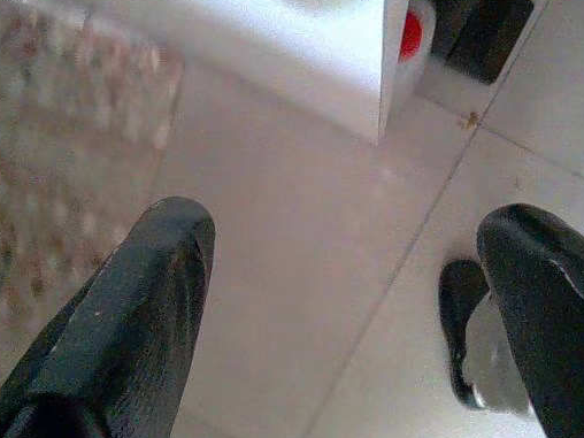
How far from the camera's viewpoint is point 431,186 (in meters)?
0.627

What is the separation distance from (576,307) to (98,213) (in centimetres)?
74.8

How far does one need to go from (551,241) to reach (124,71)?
0.728 metres

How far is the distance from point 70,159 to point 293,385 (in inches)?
19.01

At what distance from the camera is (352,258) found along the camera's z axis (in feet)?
2.159

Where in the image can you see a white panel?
(233,8)

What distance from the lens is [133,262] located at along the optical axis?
0.074 m

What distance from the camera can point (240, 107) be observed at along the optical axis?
0.672m

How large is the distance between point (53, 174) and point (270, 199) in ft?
1.148

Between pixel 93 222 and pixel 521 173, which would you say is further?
pixel 93 222

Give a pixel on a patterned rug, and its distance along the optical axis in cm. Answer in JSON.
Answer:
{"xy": [27, 135], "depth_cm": 74.7}

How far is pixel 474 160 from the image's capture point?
2.010ft

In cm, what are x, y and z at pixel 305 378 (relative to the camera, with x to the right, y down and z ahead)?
(2.0, 23.2, 69.0)

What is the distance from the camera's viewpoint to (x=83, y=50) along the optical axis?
2.348 ft

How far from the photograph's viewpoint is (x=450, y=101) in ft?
2.004

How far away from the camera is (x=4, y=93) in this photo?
0.749 metres

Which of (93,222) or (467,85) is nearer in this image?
(467,85)

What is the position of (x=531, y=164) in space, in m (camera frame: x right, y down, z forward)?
(0.318, -0.071, 0.600)
